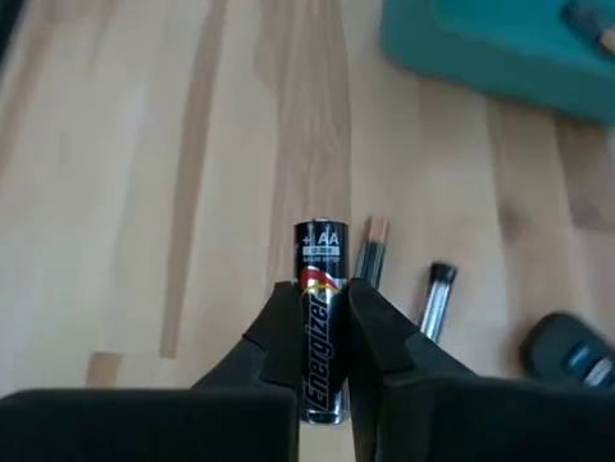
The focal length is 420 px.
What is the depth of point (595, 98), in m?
0.242
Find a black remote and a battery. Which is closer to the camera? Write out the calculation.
Black remote: pixel (569, 357), depth ≈ 19.8 cm
Battery: pixel (320, 235), depth ≈ 9.8 cm
Comparison: 9.8 < 19.8
Closer: battery
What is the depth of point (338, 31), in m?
0.295
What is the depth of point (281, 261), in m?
0.236
